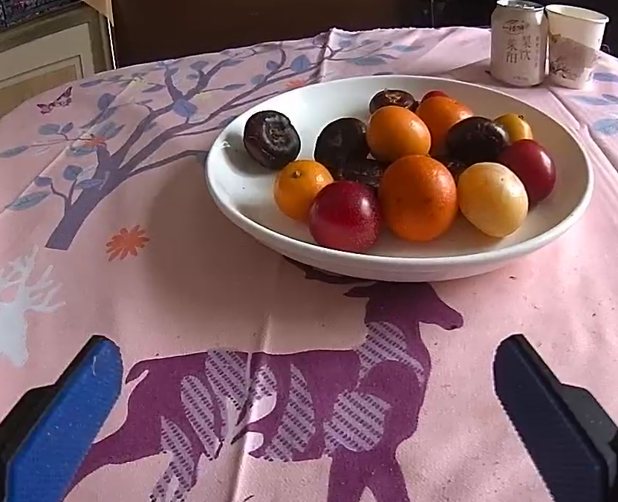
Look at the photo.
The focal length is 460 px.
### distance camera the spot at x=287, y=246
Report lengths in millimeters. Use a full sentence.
The distance between the camera and the spot at x=287, y=246 comes out to 215 mm.

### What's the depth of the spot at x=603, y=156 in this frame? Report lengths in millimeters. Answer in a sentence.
From the viewpoint of this photo, the spot at x=603, y=156 is 313 mm away.

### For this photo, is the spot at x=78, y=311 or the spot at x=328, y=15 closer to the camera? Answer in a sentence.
In this photo, of the spot at x=78, y=311 and the spot at x=328, y=15, the one closer to the camera is the spot at x=78, y=311.

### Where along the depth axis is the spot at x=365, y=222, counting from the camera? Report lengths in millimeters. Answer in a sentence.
Judging by eye, the spot at x=365, y=222 is 228 mm from the camera.

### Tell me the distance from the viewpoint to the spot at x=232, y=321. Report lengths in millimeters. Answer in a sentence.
The z-distance from the camera to the spot at x=232, y=321 is 231 mm.

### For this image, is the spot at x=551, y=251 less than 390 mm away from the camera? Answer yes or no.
Yes

